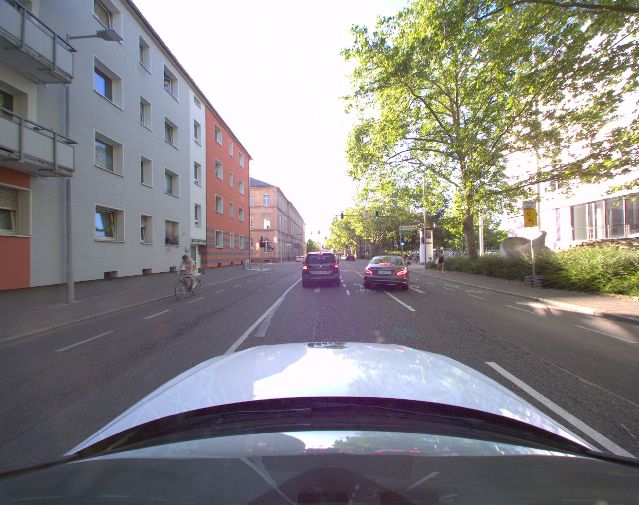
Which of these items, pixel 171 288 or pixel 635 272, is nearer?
pixel 635 272

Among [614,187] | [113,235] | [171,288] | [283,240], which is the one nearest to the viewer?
[614,187]

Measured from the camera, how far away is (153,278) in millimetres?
11938

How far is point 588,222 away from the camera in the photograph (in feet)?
65.8

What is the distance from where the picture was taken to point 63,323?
5725 millimetres

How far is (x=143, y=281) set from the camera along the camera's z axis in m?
11.4

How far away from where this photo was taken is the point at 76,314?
6.47 metres

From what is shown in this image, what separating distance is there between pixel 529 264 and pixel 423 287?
464 centimetres

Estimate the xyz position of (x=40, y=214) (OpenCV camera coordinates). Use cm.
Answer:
(-844, -106, 712)

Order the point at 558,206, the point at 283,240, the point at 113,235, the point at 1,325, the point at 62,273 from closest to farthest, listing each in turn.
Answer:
the point at 1,325 → the point at 62,273 → the point at 113,235 → the point at 558,206 → the point at 283,240

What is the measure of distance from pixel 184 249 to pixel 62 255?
6.52 m

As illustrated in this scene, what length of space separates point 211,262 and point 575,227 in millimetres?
31010

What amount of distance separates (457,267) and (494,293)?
24.8 feet

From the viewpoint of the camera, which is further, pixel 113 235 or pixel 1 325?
pixel 113 235

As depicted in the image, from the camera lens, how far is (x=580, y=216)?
70.0 ft

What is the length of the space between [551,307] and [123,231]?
15344mm

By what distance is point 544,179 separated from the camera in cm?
1352

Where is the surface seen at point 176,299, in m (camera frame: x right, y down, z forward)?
(-5.45, 1.78, 8.86)

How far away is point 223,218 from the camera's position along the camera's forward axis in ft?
64.9

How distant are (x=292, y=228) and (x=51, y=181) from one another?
52715 millimetres

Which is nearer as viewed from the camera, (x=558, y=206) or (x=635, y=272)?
(x=635, y=272)

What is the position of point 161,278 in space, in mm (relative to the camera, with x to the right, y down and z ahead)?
(-8504, 1411, 12481)

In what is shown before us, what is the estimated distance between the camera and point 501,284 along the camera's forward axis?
1059cm
